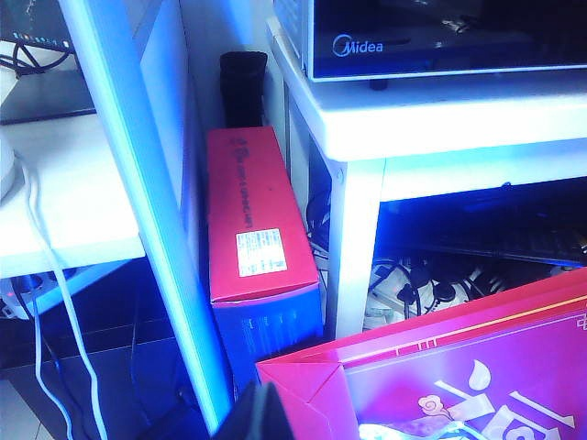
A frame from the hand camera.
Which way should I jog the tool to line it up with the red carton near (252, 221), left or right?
Left.
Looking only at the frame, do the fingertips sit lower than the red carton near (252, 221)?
Yes.
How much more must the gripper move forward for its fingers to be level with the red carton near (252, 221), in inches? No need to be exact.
14 inches.
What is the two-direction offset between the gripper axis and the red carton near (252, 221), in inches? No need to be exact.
2 inches to the left, 6 inches down.
